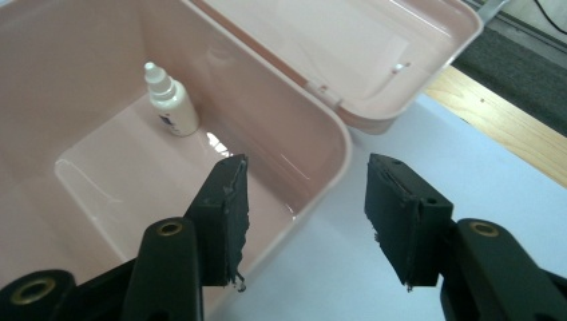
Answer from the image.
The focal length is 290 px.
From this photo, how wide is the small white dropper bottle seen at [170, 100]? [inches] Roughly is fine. 1
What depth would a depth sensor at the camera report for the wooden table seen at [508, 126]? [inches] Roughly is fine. 13
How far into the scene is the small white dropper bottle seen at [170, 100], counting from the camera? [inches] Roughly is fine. 9
